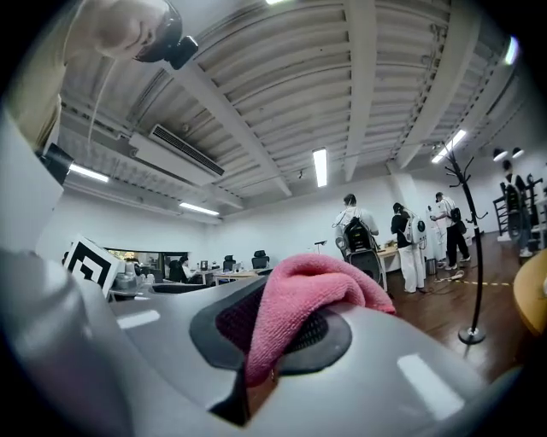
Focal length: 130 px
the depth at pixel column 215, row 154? 2.07 m.
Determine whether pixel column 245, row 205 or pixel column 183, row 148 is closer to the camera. Pixel column 183, row 148.
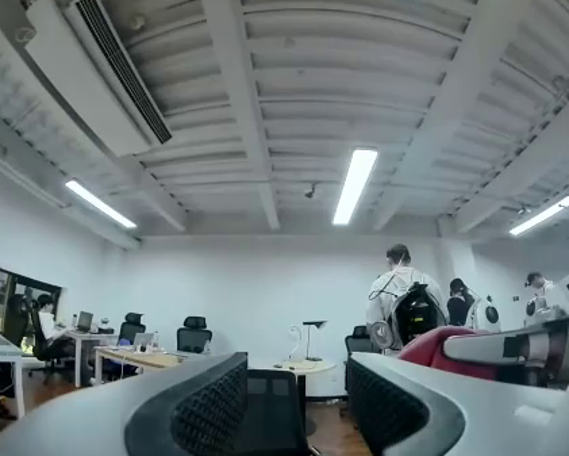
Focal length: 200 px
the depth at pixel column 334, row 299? 2.73 m.
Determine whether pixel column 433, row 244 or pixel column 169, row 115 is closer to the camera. Pixel column 169, row 115.
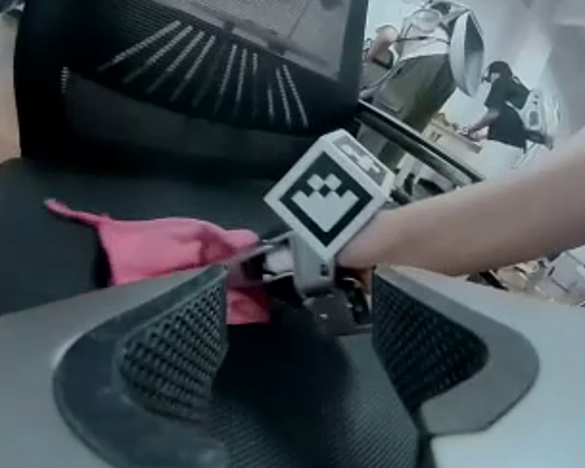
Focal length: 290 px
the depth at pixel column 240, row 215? 0.40 m.
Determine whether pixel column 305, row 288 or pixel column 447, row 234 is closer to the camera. Pixel column 447, row 234.
